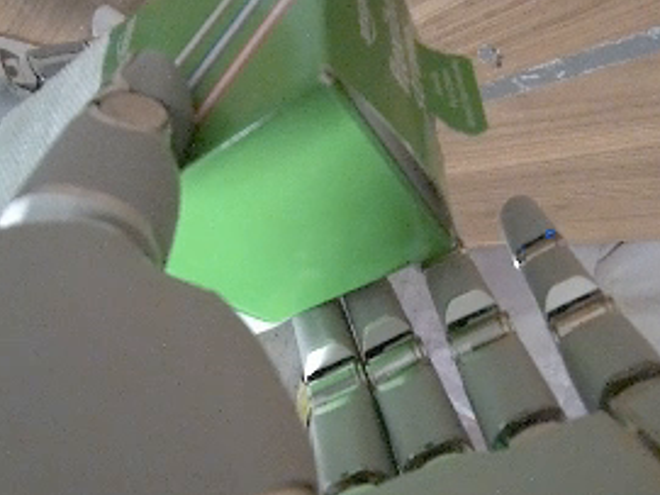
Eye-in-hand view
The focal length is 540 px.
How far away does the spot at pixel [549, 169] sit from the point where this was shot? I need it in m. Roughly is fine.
approx. 0.44 metres
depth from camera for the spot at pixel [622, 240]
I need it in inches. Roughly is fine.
approx. 21 inches
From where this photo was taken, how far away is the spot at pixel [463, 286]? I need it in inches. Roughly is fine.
approx. 5 inches
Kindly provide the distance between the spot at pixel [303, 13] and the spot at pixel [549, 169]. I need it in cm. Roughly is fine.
approx. 38 centimetres
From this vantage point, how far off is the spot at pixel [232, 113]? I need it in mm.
approx. 110 millimetres
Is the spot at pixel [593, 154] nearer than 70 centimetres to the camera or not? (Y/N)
Y
